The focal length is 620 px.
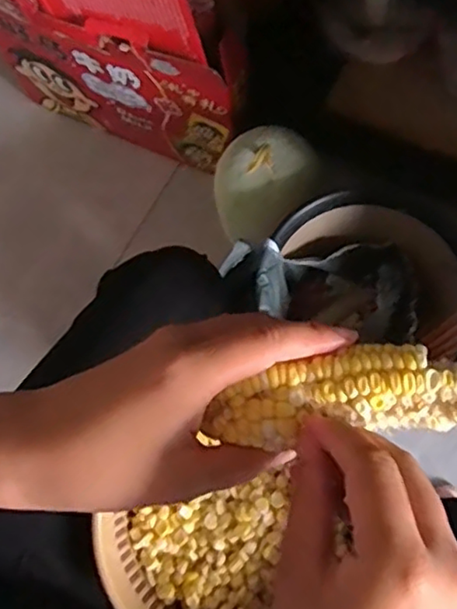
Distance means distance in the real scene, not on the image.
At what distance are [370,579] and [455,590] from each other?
0.03 m

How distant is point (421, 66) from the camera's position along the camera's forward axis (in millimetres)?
895

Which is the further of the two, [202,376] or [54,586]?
[54,586]

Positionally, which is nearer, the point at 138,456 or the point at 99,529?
the point at 138,456

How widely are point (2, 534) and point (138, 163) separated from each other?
664 millimetres

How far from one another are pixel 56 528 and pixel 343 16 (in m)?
0.78

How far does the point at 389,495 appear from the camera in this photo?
0.724 feet

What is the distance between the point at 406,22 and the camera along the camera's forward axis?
34.08 inches

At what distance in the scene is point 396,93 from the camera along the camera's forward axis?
0.93 metres

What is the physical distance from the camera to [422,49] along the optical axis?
885mm

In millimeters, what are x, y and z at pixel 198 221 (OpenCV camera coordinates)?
(-47, -137, 1004)

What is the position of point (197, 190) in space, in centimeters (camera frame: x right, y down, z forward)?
(-4.9, -18.9, 100.6)

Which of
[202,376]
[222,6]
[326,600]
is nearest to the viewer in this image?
[326,600]

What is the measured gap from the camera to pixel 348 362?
0.876 ft

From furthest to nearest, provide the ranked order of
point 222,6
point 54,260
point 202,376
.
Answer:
point 54,260 → point 222,6 → point 202,376

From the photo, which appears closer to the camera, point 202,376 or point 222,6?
point 202,376

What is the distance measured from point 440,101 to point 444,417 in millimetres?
780

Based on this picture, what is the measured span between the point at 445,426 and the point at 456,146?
0.78 m

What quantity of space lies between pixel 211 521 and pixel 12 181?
771 millimetres

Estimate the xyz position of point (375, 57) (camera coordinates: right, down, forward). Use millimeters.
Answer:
(229, -387, 906)

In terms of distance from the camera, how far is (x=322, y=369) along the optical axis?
27.0cm

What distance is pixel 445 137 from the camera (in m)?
0.93

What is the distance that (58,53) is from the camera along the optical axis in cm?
84.8
